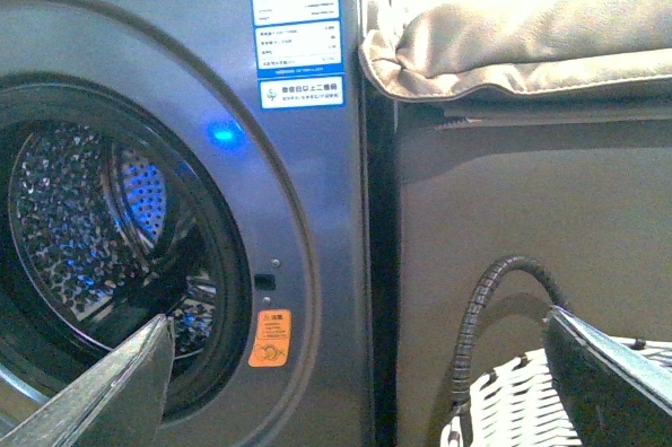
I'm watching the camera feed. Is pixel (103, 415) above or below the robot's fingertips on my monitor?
below
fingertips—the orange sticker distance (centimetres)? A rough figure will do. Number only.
32
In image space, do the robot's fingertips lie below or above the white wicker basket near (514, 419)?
above
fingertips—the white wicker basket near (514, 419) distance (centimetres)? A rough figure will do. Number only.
29
